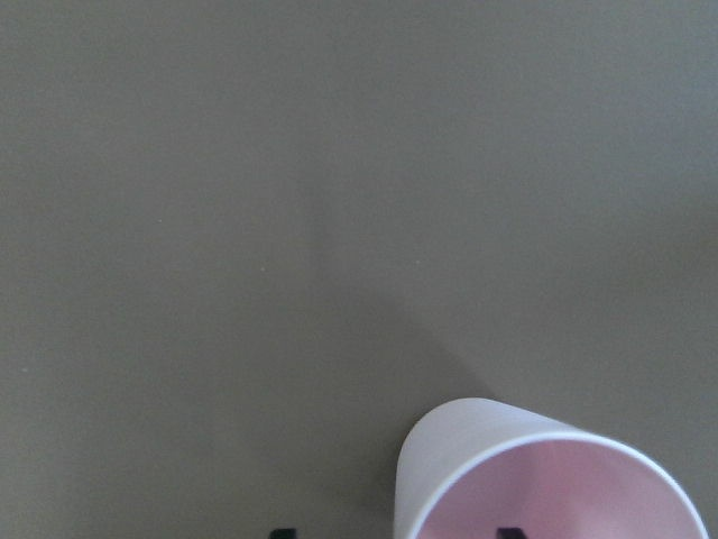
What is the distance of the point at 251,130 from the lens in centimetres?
20.7

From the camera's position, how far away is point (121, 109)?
0.675 feet

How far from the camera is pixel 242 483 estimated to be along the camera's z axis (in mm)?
204

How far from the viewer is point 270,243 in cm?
20.6

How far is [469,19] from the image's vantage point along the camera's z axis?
212mm

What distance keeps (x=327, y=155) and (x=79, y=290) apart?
0.362 feet

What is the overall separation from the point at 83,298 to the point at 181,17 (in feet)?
0.385

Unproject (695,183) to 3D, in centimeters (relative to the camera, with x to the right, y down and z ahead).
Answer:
(13.8, -3.7, 21.4)

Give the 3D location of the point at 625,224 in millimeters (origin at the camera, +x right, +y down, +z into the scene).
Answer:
(108, -20, 213)

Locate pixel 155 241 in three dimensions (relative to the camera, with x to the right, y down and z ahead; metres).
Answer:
(-0.080, -0.012, 0.205)

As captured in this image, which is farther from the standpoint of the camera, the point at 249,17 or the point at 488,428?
the point at 249,17

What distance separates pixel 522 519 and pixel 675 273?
118mm

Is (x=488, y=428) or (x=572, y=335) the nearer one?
(x=488, y=428)

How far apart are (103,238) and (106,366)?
5.0 cm

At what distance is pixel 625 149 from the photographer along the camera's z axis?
0.213 m

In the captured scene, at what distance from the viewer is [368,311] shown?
0.207 metres

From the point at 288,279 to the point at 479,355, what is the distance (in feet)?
0.268

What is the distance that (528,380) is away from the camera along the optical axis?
8.23 inches

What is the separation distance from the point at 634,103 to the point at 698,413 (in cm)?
12.9

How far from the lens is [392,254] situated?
208mm
